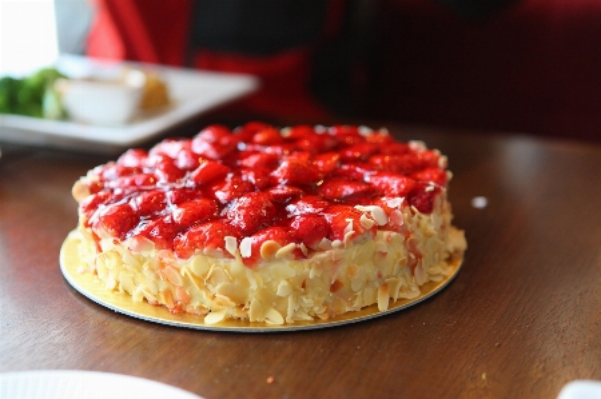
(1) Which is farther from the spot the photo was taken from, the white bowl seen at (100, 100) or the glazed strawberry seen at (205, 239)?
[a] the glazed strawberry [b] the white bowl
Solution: b
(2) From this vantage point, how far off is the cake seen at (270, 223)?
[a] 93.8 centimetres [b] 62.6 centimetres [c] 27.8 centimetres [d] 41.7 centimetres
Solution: b
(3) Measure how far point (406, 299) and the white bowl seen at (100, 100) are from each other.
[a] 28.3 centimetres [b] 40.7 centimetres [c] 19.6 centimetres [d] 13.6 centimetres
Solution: b
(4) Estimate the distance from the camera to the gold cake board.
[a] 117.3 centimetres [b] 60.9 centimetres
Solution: b
